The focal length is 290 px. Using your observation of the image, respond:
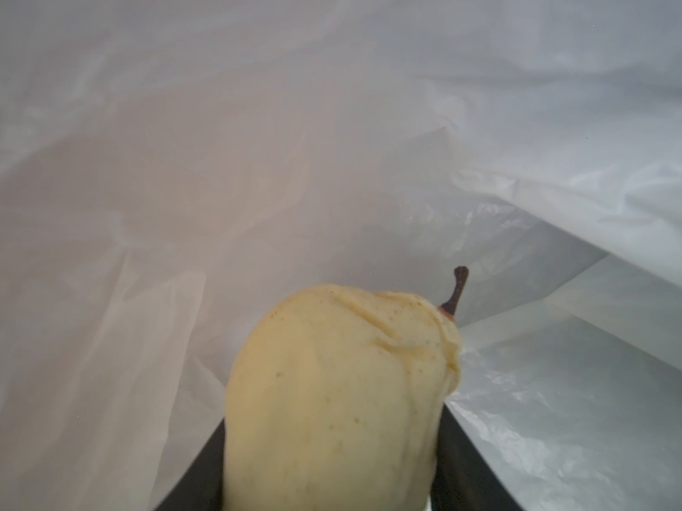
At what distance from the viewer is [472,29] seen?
198mm

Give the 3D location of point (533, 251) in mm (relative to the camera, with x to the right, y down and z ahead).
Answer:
(106, -2, 158)

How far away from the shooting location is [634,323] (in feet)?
0.44

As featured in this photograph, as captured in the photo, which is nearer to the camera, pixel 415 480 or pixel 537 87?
pixel 415 480

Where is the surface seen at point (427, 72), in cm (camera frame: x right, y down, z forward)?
(6.4, -12.7, 21.1)

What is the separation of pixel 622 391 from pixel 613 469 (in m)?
0.03

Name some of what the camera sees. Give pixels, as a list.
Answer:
- cream pear [339, 398]

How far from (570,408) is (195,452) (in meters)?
0.20

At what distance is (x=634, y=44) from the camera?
150 mm

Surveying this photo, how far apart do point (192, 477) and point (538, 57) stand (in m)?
0.25

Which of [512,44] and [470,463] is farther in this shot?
[512,44]

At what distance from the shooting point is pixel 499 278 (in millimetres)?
165

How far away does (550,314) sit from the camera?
0.15 m

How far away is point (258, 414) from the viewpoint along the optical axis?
0.06 meters

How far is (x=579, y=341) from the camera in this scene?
0.14m

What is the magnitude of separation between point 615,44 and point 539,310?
0.14 meters

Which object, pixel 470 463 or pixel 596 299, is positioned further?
pixel 596 299

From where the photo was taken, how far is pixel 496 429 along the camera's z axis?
15.4cm
